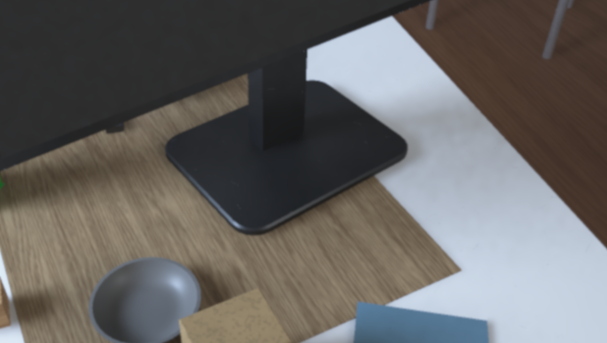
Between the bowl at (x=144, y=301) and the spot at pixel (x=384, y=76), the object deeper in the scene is the spot at pixel (x=384, y=76).
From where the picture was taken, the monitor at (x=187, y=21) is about 535 millimeters away.
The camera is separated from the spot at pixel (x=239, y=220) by 627 millimeters.
